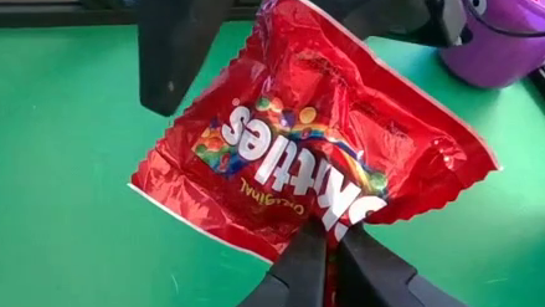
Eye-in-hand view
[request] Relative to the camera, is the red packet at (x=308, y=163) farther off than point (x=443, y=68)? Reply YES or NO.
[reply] NO
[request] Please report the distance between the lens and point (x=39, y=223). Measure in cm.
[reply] I'd say 29.7cm.
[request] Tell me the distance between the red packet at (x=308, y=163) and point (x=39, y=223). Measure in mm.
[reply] Roughly 263mm in a straight line.
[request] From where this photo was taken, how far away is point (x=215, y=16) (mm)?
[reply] About 109mm from the camera.
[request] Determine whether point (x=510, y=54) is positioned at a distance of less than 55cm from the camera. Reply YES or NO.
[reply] YES
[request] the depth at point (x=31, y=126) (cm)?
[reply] Point (x=31, y=126) sits about 33.8cm away.
